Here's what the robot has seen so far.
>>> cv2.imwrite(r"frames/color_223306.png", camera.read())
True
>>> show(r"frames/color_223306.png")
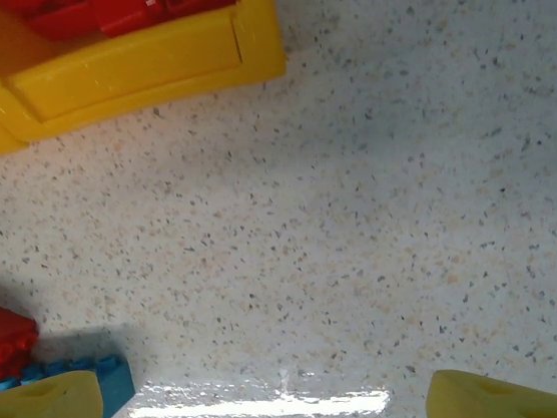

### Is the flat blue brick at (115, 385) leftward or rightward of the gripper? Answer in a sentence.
With the gripper as reference, the flat blue brick at (115, 385) sits to the left.

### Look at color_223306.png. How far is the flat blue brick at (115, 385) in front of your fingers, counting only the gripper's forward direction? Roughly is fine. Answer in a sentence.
Along the tool axis, the flat blue brick at (115, 385) sits beyond the tool tip by 8 cm.

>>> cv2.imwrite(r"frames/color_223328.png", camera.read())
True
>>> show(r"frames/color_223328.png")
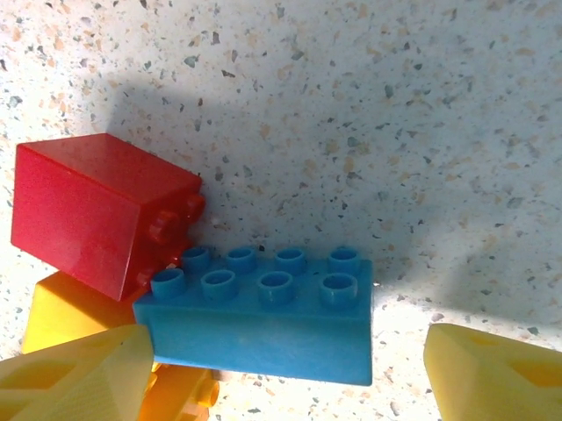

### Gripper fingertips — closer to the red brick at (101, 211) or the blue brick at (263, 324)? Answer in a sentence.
Between the blue brick at (263, 324) and the red brick at (101, 211), the end-of-arm tool is nearest to the blue brick.

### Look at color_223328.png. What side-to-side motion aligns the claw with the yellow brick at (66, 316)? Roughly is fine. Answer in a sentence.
Seen from the wrist camera, the yellow brick at (66, 316) is offset from the fingertips by 7 cm to the left.

